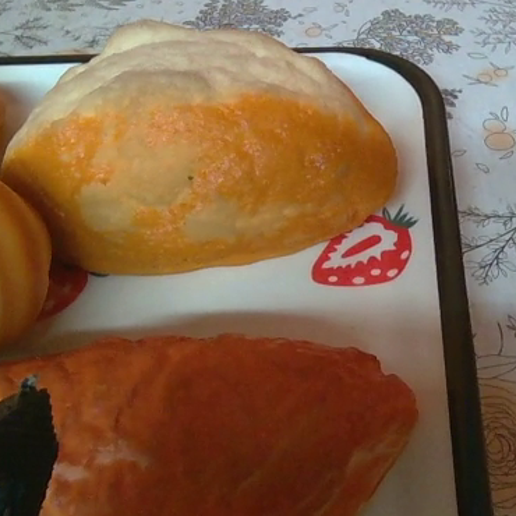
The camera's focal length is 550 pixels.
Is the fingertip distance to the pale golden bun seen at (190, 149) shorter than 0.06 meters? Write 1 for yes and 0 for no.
0
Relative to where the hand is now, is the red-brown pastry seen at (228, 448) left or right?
The red-brown pastry seen at (228, 448)? left.
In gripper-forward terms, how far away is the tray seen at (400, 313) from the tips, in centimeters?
Roughly 8.0 centimeters.
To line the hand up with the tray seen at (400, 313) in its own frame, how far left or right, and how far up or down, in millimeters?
It's 32 millimeters right and 35 millimeters down in the gripper's frame.
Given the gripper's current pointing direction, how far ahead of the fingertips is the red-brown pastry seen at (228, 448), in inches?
Approximately 0.6 inches.
